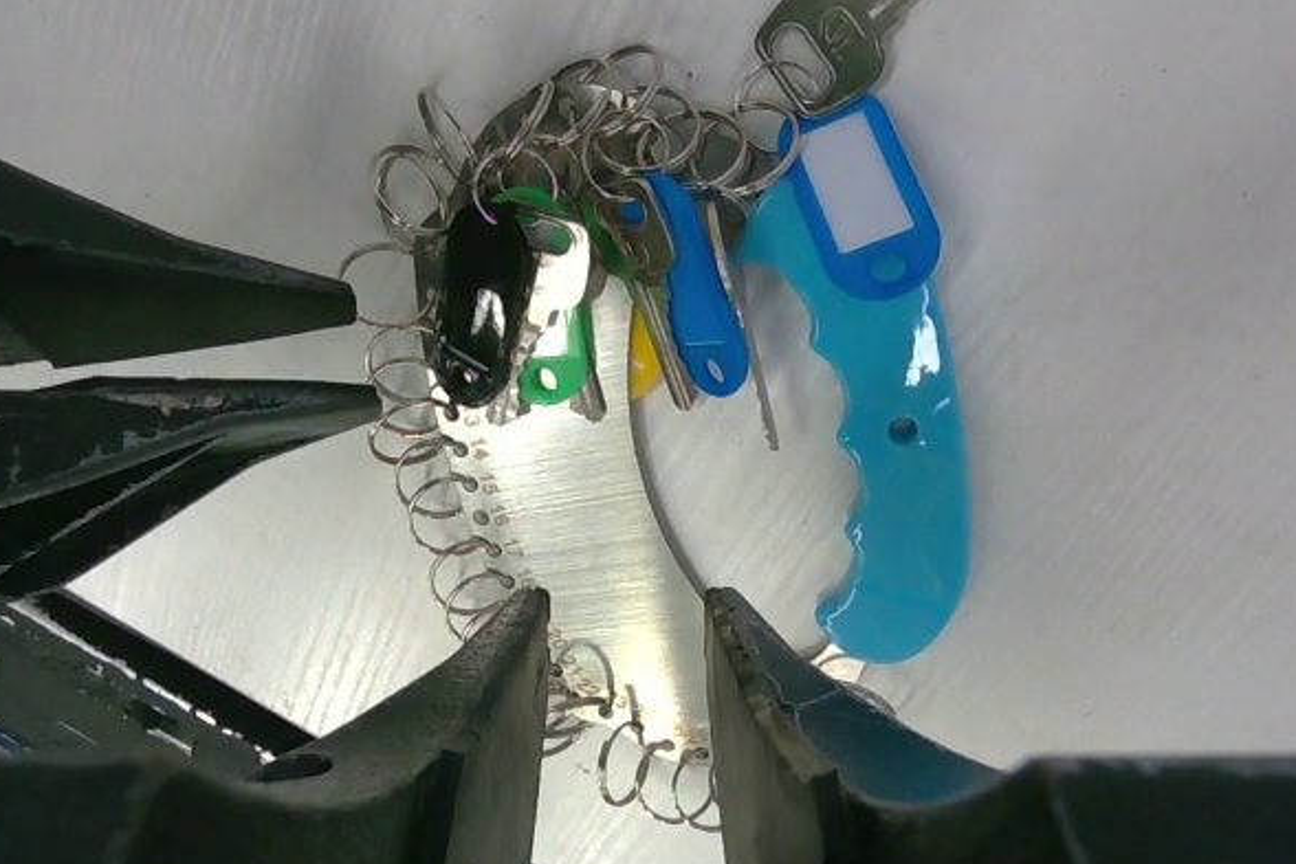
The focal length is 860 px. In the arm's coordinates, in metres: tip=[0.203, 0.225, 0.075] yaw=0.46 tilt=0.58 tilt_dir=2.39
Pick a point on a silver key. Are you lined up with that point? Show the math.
Silver key: pixel (846, 20)
Spot straight below the gripper: (691, 484)
Gap right in the picture ≈ 0.029 m
Gap up in the picture ≈ 0.099 m
Picture right, in the arm's axes = (cos(yaw), sin(yaw)) = (cos(0.46), sin(0.46)) = (0.896, 0.444)
Picture up, in the arm's axes = (-sin(yaw), cos(yaw)) = (-0.444, 0.896)
Move = gap right × picture right + gap up × picture up = 0.029 × (0.896, 0.444) + 0.099 × (-0.444, 0.896) = (-0.018, 0.102) m
Target = tip + move = (0.203, 0.225) + (-0.018, 0.102) = (0.185, 0.327) m
Length of the move = √((-0.018)² + 0.102²) = 0.104 m
Lined up (within 0.02 m)? 0.104 ≥ 0.02, so no
